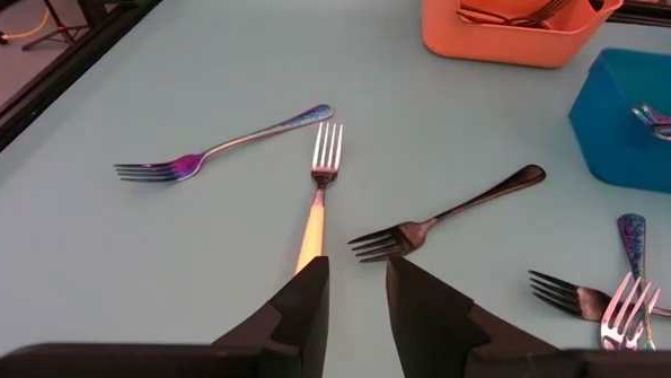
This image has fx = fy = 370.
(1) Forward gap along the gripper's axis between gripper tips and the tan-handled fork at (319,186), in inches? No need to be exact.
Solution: 8 inches
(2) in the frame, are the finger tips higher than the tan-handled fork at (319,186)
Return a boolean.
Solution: false
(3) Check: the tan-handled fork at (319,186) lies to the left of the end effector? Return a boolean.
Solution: true
